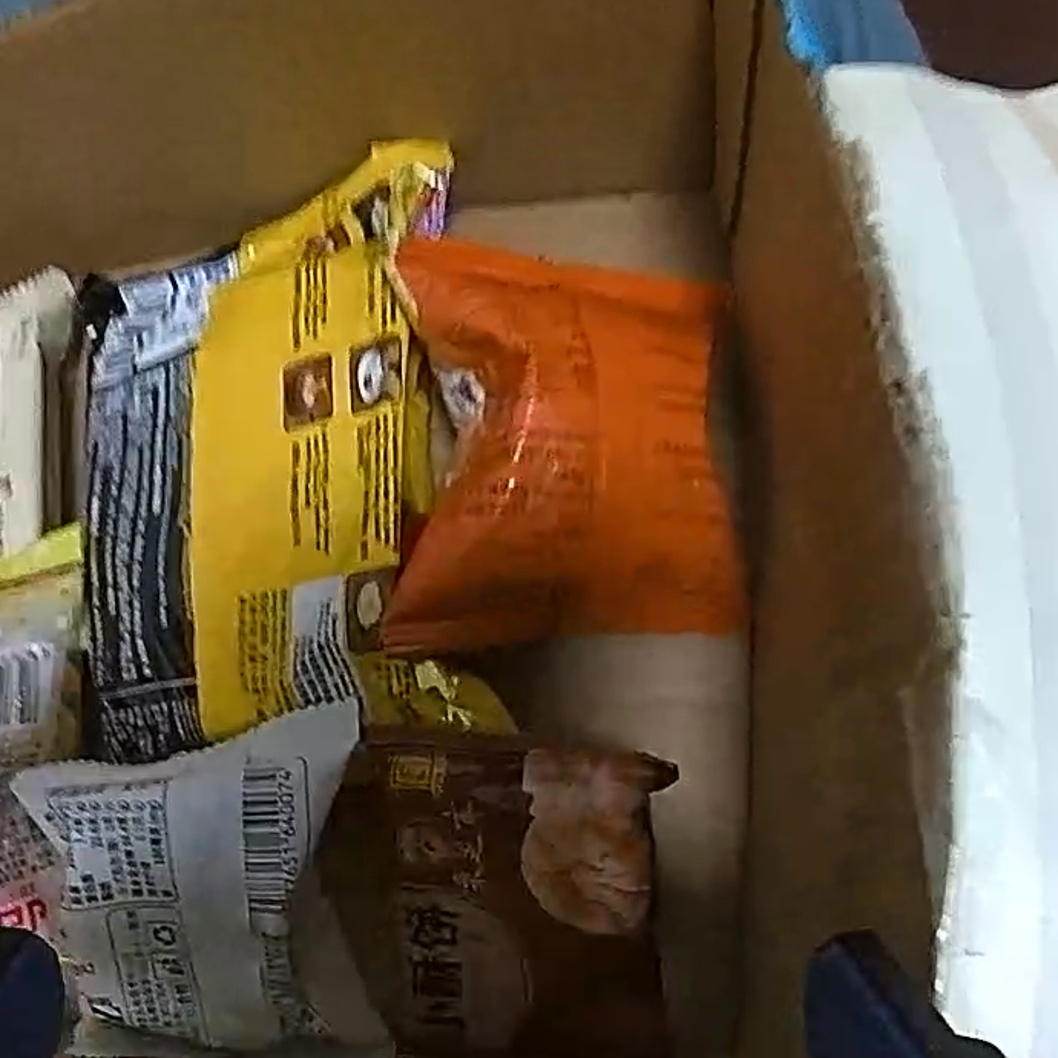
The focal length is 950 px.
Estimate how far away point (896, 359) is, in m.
0.123
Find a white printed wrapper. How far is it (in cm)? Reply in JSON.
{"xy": [190, 905], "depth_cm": 21.1}
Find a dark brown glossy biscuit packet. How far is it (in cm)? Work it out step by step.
Pixel: (514, 905)
Endpoints: (328, 897), (653, 916)
Span in pixels = √((653 - 328)² + (916 - 897)²) = 326 px
Actual span ≈ 7.7 cm
Depth = focal length · actual span / span in pixels = 950 · 7.7 / 326 = 22.4 cm
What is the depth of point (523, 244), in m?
0.259
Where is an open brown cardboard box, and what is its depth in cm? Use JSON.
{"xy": [837, 581], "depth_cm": 15.7}
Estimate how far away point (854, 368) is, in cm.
13.7
